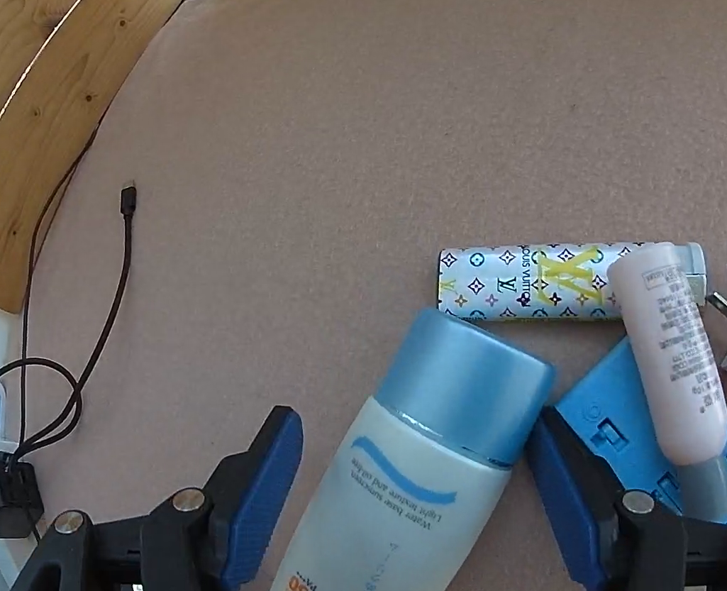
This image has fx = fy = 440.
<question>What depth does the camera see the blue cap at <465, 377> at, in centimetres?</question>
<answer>10.0cm.</answer>
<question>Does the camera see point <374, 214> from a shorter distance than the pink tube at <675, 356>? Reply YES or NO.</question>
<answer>NO.</answer>
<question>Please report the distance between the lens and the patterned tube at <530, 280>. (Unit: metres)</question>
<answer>0.118m.</answer>
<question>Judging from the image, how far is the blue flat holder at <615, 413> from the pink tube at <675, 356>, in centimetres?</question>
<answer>2.7cm.</answer>
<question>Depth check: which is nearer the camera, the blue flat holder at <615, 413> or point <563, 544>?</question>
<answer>Point <563, 544>.</answer>
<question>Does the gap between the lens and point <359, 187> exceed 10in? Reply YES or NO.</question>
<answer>NO.</answer>
